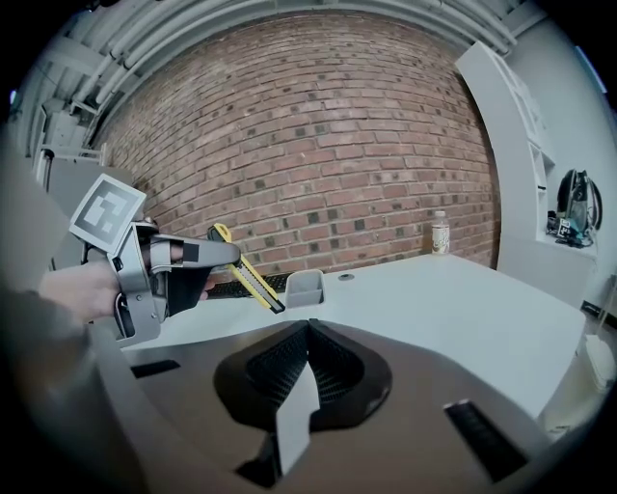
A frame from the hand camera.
<question>is there a knife here
Reply YES or NO.</question>
<answer>YES</answer>
<question>What is the depth value of the spot at (280, 214)? Round it.</question>
<answer>Looks like 55 cm.</answer>
<question>Which one is more distant from the lens: the spot at (416, 164) or the spot at (298, 337)?</question>
<answer>The spot at (416, 164) is further away.</answer>
